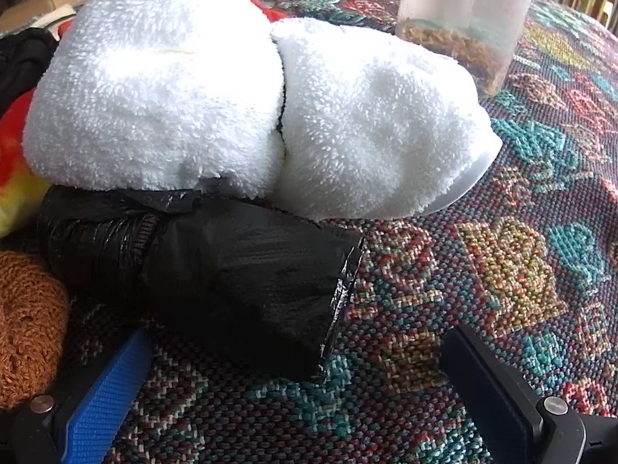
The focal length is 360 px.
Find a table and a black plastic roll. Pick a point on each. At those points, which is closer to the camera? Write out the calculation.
Table: at (588, 190), depth ≈ 14.9 cm
Black plastic roll: at (204, 272), depth ≈ 8.5 cm
Compare the depths: 8.5 < 14.9
Answer: black plastic roll
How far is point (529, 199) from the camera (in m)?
0.149
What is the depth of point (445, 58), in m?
0.114
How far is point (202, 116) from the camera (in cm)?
8.1
